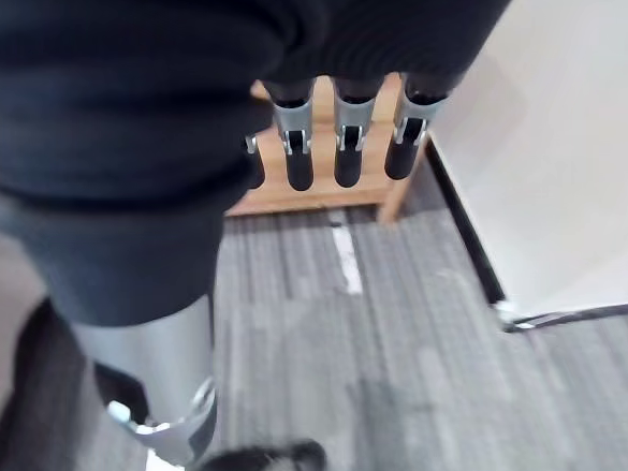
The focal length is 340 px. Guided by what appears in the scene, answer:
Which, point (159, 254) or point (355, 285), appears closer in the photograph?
point (159, 254)

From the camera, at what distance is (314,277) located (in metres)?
0.686

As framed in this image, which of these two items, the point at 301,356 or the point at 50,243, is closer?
the point at 50,243

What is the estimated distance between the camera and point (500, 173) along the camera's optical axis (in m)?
0.647

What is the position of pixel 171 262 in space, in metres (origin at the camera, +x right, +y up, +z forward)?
(-0.027, -0.005, 0.063)

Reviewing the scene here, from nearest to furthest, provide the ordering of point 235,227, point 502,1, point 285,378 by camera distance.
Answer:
point 502,1 < point 285,378 < point 235,227

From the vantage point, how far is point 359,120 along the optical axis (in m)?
0.146

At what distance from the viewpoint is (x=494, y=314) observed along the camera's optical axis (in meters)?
0.658

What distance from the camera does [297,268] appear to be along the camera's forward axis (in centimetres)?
69.4

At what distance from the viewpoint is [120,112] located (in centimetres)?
4.5

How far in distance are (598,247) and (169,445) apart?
61.3 centimetres

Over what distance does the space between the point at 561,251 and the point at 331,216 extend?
0.424m

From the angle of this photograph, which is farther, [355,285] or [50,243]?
[355,285]

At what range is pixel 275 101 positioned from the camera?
0.417ft

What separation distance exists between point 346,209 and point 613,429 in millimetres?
617

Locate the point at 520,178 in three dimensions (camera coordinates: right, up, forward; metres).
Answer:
(0.358, 0.098, 0.603)

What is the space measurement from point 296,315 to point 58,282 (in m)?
0.599

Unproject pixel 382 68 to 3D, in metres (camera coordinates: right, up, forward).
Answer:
(0.016, 0.038, 0.080)

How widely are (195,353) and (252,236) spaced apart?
2.152 ft

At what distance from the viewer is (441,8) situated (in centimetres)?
6.7

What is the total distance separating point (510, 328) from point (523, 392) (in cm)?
11.2

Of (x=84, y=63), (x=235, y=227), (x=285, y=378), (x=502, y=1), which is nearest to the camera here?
(x=84, y=63)

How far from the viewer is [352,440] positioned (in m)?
0.532
